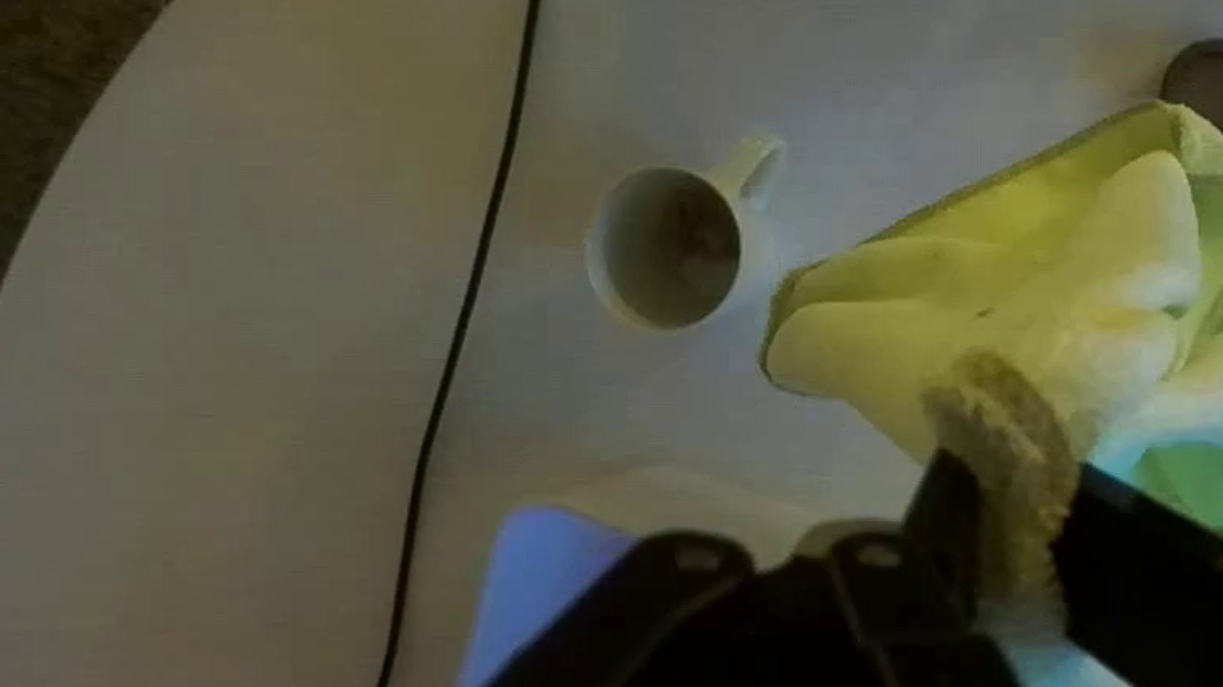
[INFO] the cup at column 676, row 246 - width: 9.0 centimeters.
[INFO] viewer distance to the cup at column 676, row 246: 61.5 centimeters.
